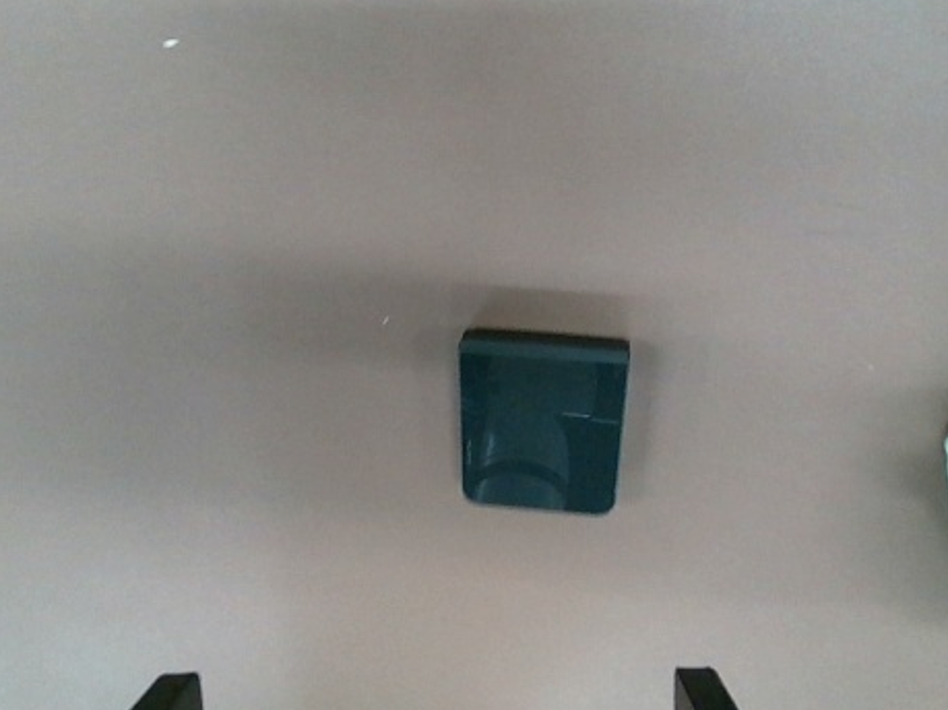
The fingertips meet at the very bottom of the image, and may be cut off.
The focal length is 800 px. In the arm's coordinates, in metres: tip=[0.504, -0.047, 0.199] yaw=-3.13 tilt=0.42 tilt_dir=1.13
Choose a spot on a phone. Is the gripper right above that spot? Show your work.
Phone: at (542, 420)
Going straight down, the gripper lands at: (550, 318)
Gap right in the picture ≈ 0.000 m
Gap up in the picture ≈ -0.040 m
Picture right, in the arm's axes = (cos(yaw), sin(yaw)) = (cos(-3.13), sin(-3.13)) = (-1.000, -0.012)
Picture up, in the arm's axes = (-sin(yaw), cos(yaw)) = (0.012, -1.000)
Move = gap right · picture right + gap up · picture up = 0.000 · (-1.000, -0.012) + (-0.040) · (0.012, -1.000) = (0.000, 0.040) m
Target = tip + move = (0.504, -0.047) + (0.000, 0.040) = (0.504, -0.007) m
Length of the move = √(0.000² + 0.040²) = 0.040 m
Lined up (within 0.02 m)? 0.040 ≥ 0.02, so no
